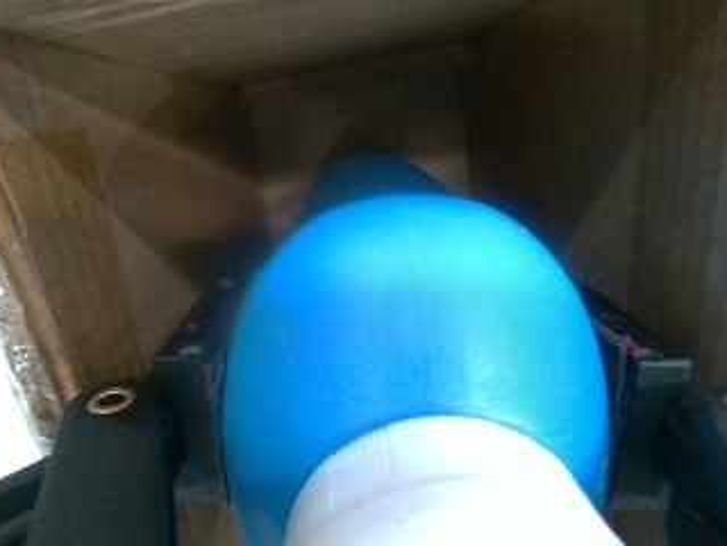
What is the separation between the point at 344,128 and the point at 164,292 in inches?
5.55

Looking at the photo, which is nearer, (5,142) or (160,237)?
(5,142)

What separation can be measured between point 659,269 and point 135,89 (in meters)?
0.104

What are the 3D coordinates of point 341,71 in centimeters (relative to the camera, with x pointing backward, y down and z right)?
(-20.5, -8.4, -0.9)

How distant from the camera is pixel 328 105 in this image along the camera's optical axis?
209mm

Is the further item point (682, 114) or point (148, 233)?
point (148, 233)

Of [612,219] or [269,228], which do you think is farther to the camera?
[269,228]

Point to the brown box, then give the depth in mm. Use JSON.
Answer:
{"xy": [94, 228], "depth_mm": 80}

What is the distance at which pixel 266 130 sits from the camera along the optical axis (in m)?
0.211

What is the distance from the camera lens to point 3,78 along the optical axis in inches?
2.46

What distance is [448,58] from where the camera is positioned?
204mm

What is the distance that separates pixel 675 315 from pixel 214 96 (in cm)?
14.3

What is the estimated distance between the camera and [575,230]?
0.390 feet

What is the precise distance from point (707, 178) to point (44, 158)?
0.320 feet

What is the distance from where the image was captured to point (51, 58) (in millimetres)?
73

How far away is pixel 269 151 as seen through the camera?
0.700 feet

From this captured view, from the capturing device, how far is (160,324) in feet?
0.286

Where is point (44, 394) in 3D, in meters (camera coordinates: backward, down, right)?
(-0.057, 0.014, -0.038)

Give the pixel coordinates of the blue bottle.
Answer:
[410, 342]
